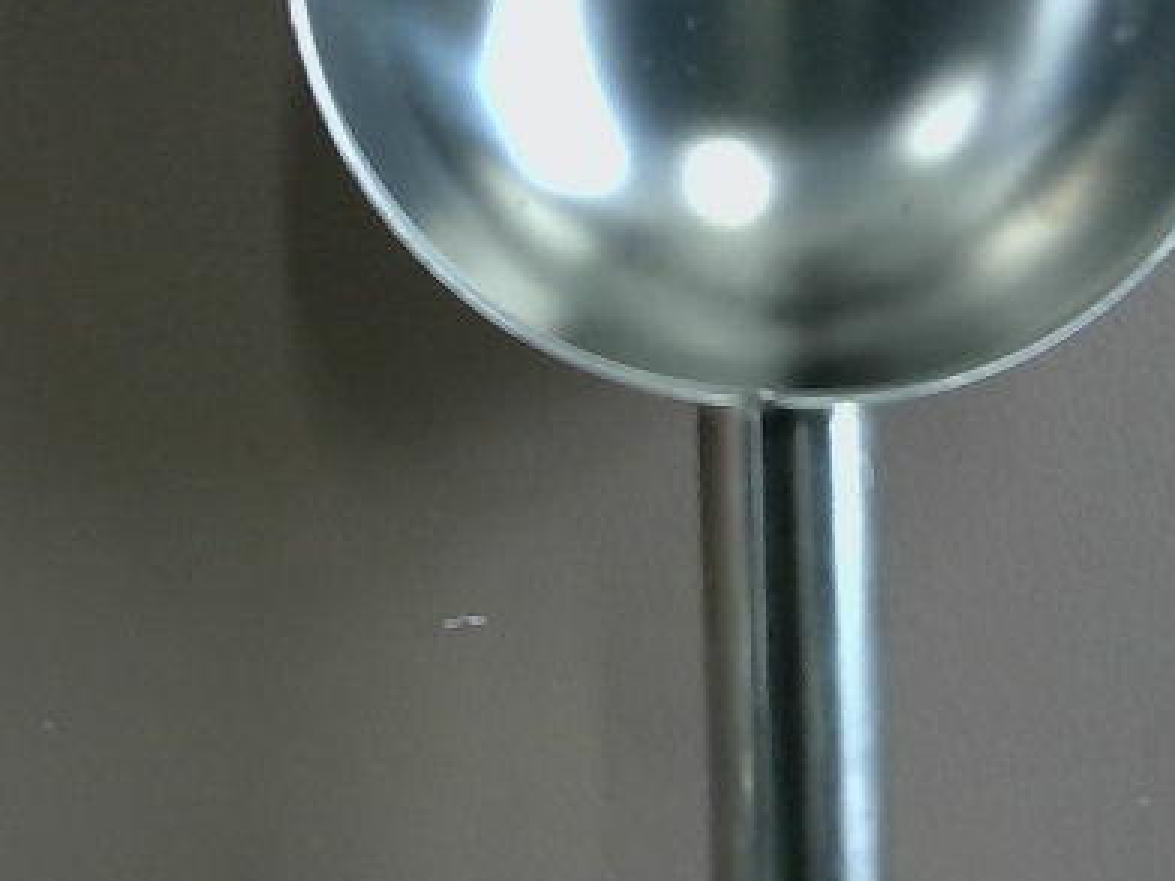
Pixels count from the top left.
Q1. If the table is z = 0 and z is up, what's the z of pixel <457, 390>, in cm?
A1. 0.0 cm

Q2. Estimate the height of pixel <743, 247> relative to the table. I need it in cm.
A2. 3.5 cm

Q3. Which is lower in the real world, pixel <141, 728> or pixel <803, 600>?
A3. pixel <141, 728>

